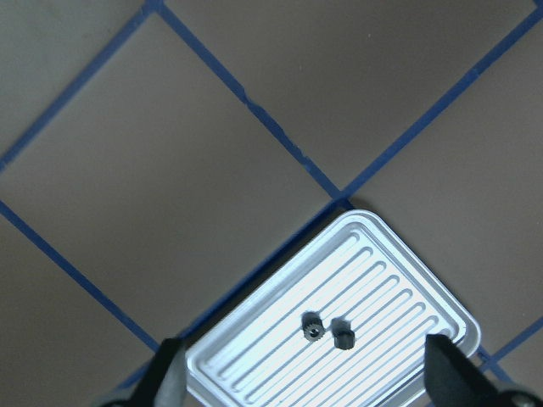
If the goal is to get the tray at pixel [364, 255] farther from the photo's vertical midline, should I tap its right or left side? left
To put the tray at pixel [364, 255] dead centre, is aiming the camera a bit more to the right the correct fix? yes
